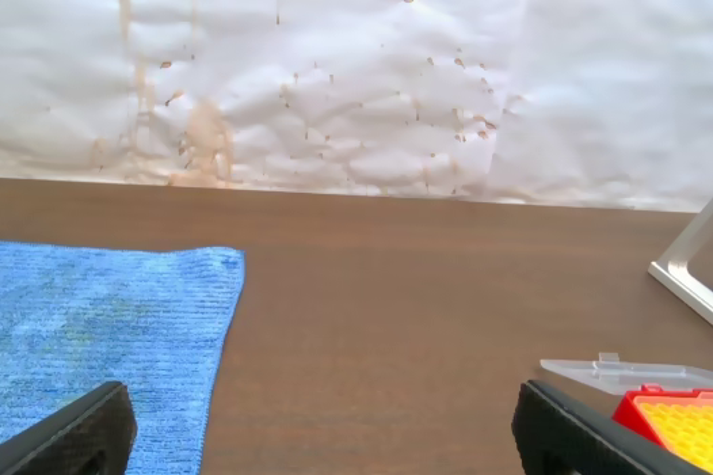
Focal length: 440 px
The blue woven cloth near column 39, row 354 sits 323 mm from the camera.
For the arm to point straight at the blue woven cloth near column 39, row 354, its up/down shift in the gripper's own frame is 142 mm down.
